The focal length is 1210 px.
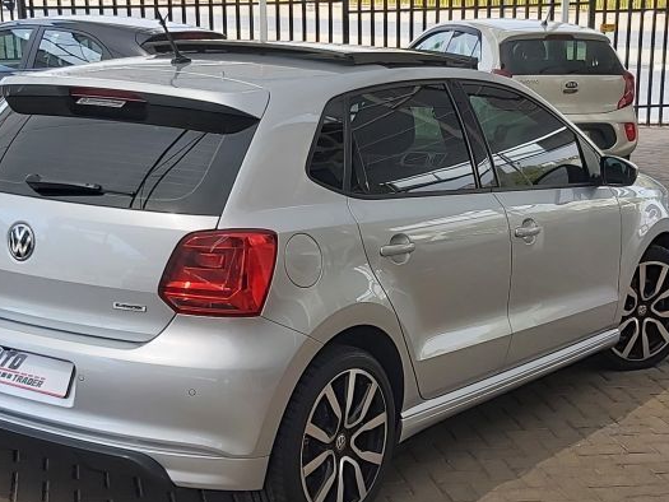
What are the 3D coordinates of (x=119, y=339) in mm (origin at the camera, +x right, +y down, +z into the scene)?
(-687, 282, 3838)

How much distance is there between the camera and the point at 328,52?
4.83 meters

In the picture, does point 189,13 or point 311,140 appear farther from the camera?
point 189,13

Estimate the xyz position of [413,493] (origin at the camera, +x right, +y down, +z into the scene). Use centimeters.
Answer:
(31, 94, 468)

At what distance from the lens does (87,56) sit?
10.6m

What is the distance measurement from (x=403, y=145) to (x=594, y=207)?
1320mm

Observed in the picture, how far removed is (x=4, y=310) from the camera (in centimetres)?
408

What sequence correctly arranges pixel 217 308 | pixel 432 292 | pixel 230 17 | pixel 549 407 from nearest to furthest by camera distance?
pixel 217 308
pixel 432 292
pixel 549 407
pixel 230 17

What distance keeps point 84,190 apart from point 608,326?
287 centimetres

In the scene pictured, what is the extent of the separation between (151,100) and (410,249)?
1.08 metres

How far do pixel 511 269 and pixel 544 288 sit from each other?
1.06ft

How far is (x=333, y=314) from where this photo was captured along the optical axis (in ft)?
13.2

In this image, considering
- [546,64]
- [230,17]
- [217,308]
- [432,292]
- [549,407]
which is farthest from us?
[230,17]

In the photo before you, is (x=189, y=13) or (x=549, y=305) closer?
(x=549, y=305)

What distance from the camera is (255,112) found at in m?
4.02

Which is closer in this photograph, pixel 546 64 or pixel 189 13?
pixel 546 64

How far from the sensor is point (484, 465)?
4983 mm

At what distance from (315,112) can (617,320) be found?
2.34 meters

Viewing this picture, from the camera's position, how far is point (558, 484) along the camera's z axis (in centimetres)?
480

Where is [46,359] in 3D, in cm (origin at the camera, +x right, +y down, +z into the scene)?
(-94, 36, 393)

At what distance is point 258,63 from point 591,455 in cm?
215

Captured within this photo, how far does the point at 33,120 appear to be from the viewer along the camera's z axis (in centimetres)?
429

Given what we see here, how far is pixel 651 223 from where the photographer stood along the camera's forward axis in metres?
6.02
